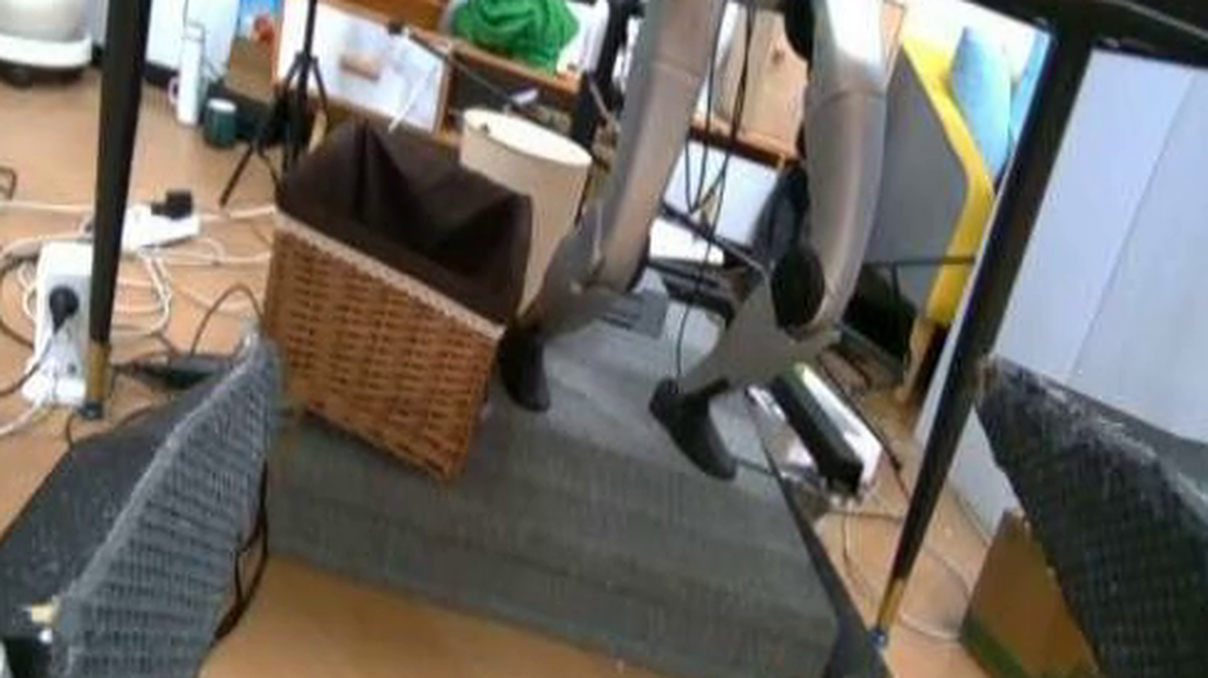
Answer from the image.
real length of the wicker basket at pixel (389, 360) (cm): 28.9
